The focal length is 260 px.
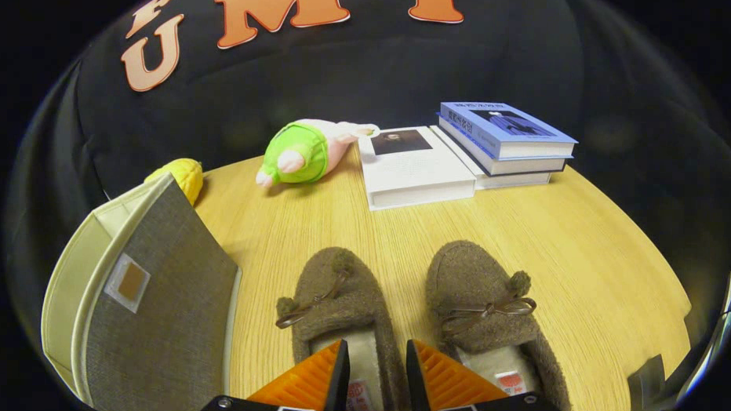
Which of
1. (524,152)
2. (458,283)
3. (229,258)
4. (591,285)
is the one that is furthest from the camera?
(524,152)

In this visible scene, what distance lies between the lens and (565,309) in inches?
7.18

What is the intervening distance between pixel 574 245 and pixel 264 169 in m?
0.498

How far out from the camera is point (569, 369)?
126 millimetres

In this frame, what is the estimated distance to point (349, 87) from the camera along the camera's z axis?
0.632 metres

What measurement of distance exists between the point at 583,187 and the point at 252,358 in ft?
1.952

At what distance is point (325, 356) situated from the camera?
0.111 m

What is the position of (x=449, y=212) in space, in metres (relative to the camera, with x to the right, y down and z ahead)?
(0.115, 0.010, 0.343)

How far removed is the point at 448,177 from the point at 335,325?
11.51 inches

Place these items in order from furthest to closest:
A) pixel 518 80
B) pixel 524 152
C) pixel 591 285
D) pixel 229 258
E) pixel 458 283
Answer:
pixel 518 80
pixel 524 152
pixel 229 258
pixel 591 285
pixel 458 283

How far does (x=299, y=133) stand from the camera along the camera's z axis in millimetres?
397

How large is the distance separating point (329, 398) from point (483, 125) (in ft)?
1.396

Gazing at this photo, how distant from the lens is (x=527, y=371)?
0.102 m

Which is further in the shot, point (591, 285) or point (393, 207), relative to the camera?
point (393, 207)

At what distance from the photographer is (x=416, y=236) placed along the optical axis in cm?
31.5

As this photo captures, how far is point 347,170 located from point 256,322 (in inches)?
13.82

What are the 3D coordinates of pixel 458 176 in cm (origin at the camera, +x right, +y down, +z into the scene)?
(13.6, -5.2, 36.2)

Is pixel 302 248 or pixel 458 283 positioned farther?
pixel 302 248

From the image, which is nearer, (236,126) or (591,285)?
(591,285)

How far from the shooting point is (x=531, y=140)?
12.24 inches

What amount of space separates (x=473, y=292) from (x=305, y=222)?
27.8 cm

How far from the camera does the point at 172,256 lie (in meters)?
0.184

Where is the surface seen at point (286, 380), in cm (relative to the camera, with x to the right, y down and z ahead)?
(-3.7, 8.6, 8.4)
